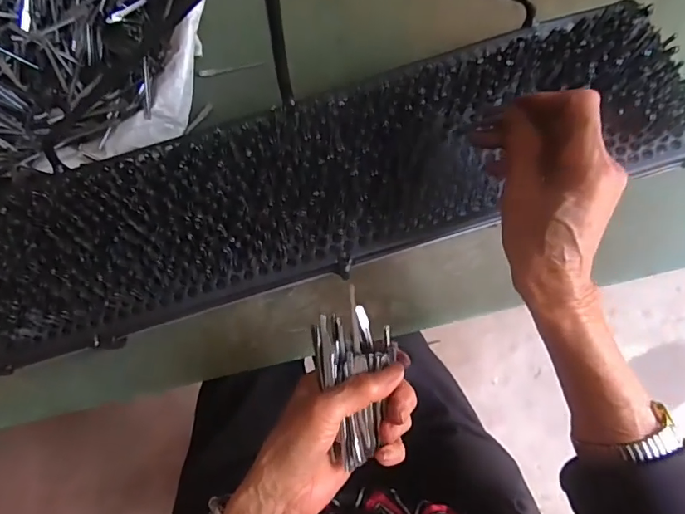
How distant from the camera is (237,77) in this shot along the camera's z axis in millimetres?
496

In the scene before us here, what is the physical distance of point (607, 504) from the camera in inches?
13.21

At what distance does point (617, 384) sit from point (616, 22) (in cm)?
29.4

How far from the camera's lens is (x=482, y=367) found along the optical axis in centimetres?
101.5

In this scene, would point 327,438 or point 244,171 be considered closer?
point 327,438

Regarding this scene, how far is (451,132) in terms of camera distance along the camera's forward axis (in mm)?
394

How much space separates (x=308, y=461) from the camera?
31.2 cm

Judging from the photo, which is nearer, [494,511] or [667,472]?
[667,472]

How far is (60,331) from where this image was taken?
0.375m

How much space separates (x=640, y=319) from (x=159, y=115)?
3.401 feet

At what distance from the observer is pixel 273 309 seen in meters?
0.441

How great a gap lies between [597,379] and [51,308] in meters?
0.400

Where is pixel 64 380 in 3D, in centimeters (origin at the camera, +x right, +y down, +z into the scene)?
(-26.3, 11.7, 43.3)

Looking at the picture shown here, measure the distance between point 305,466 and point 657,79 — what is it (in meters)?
0.392

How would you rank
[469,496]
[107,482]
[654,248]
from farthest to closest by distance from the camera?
[107,482] > [654,248] > [469,496]

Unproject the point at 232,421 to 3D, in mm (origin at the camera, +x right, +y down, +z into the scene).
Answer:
(-116, 173, 493)

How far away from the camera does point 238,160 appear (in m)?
0.379

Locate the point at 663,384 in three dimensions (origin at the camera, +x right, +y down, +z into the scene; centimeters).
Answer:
(65.6, 26.4, 103.2)

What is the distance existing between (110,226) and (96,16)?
236mm

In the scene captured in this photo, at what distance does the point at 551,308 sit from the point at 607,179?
0.084 m

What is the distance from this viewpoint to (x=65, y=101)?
0.460m

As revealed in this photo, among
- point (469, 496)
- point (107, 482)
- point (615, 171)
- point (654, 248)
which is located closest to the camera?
point (615, 171)
